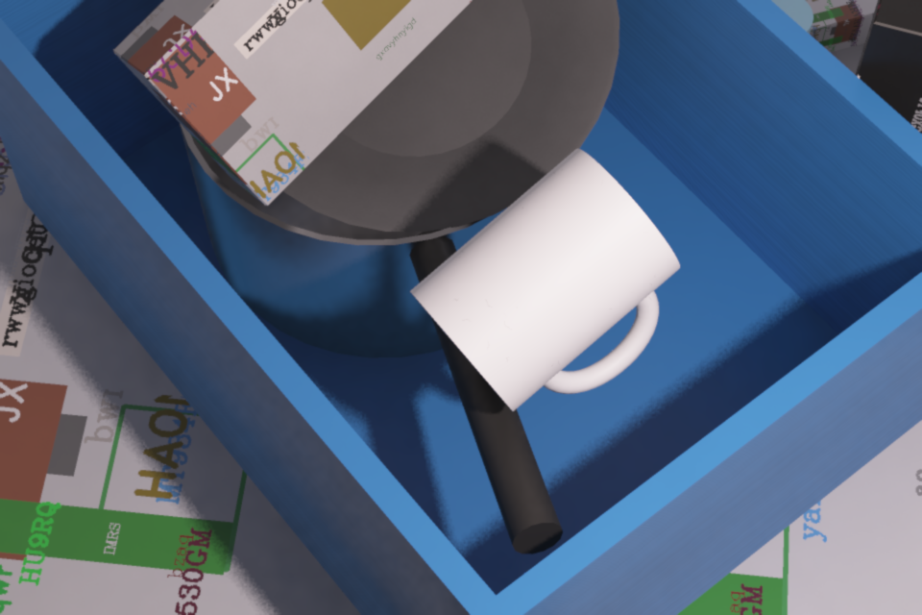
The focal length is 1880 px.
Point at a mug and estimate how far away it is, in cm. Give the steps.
Location: (552, 283)
Opposite edges: (475, 366), (648, 218)
Size in the image = √((648 - 475)² + (366 - 218)²) = 228 px
Actual size ≈ 9.2 cm
Distance from the camera = focal length × actual size / size in the image = 1880 × 9.2 / 228 = 75.9 cm
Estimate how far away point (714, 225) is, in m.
1.013
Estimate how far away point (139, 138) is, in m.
1.031
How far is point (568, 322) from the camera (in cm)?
76.2
